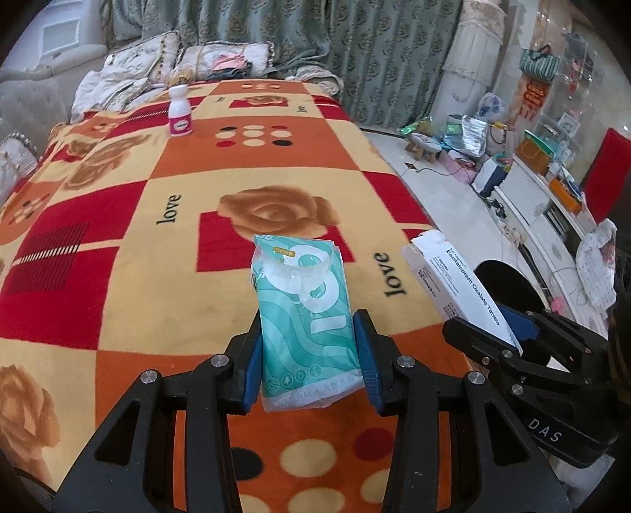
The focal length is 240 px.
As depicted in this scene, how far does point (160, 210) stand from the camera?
253 mm

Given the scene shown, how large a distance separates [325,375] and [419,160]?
192.0 centimetres

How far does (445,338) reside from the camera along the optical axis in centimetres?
12.2

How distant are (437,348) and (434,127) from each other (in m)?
2.170

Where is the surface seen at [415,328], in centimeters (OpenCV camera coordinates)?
(9.5, 6.5, 20.4)

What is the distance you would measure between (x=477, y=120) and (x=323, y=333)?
7.121 feet

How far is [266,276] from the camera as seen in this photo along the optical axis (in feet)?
0.327

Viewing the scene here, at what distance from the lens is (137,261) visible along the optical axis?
20.4cm

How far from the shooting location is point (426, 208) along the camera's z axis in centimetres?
120.6

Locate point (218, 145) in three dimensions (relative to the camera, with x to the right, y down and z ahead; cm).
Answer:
(-16.1, -19.3, 36.5)

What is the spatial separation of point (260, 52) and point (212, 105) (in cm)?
102.9

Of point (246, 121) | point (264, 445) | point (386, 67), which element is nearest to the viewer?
point (264, 445)

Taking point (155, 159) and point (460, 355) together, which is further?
point (155, 159)

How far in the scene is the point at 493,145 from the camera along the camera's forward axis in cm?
138.7

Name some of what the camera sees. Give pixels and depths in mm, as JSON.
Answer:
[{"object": "box", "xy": [457, 284], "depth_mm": 132}, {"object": "teal tissue pack", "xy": [303, 311], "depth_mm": 97}, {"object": "patterned blanket", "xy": [157, 220], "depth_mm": 243}, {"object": "round black bin", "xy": [508, 287], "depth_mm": 318}, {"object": "pink label", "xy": [181, 126], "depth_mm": 374}, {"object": "small stool", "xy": [424, 145], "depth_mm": 1550}]

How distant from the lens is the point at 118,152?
13.23 inches

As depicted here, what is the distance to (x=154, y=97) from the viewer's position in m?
0.621

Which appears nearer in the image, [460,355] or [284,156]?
[460,355]
